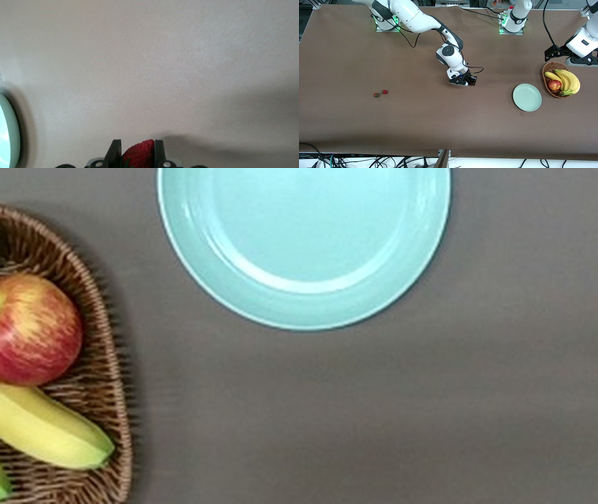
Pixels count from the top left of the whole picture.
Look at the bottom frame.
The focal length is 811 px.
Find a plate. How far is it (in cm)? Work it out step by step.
Position in the image: (303, 181)
Opposite edges: (159, 182), (451, 182)
Size in pixels = 451 - 159 = 292 px
Physical size ~ 19.5 cm
Depth = focal length * physical size / size in pixels = 811 * 19.5 / 292 = 54.2 cm
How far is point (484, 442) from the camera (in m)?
0.58
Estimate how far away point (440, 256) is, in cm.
56.4
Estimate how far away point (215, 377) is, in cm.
58.8
